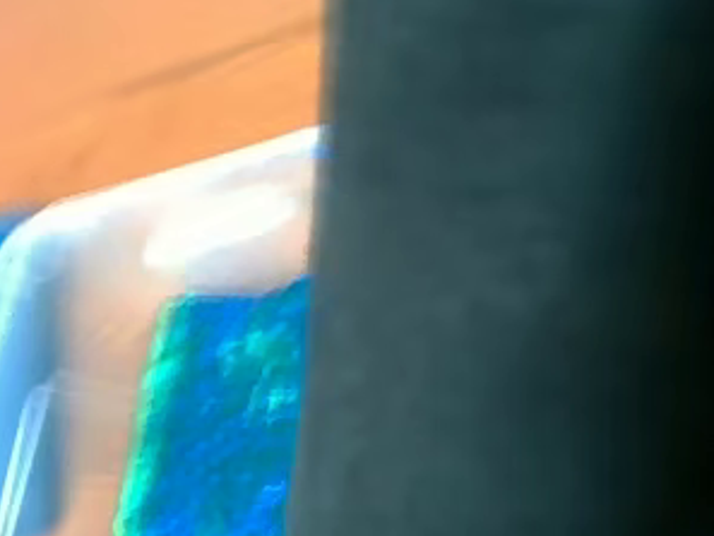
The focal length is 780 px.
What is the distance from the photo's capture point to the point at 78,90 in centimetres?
76.9

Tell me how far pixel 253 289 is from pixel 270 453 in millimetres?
105

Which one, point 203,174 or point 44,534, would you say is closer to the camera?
point 203,174

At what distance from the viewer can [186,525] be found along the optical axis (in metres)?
0.457

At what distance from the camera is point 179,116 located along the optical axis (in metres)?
0.710

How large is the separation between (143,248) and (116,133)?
30.5 cm

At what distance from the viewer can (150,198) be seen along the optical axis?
17.58 inches

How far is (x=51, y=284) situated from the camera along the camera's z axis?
508 mm

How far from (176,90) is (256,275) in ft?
1.016

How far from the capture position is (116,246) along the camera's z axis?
1.604 feet

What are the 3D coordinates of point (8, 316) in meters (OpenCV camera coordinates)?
(-0.210, 0.030, 0.485)

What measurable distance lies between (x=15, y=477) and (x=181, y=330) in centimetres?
13.0

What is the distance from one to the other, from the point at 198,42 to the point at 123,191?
0.280 metres

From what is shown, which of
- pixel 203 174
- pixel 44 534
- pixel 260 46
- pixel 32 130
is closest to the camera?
pixel 203 174

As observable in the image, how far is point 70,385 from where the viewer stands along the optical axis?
1.680ft

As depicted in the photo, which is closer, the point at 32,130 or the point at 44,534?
the point at 44,534

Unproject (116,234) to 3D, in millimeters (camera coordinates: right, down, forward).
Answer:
(-142, -19, 479)

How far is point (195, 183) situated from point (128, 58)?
347 millimetres

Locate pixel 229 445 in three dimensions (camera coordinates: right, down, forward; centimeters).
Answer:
(-7.4, 10.5, 46.1)

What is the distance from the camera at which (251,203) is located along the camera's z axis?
0.434 m

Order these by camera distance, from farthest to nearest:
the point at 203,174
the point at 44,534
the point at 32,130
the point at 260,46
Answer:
the point at 32,130, the point at 260,46, the point at 44,534, the point at 203,174

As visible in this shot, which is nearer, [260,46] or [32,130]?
[260,46]

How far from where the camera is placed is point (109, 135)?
2.489 feet
